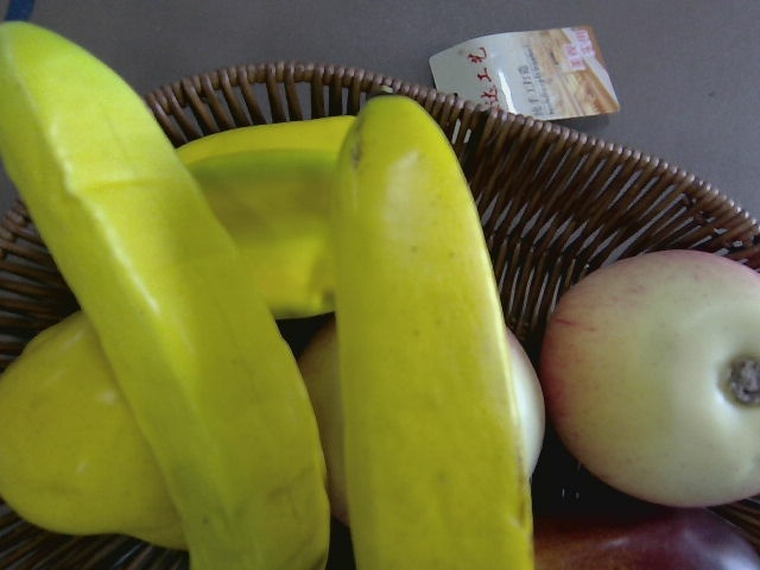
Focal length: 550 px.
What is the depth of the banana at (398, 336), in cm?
10.3
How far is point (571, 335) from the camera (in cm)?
17.3
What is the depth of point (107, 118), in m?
0.130
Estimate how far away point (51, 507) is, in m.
0.142
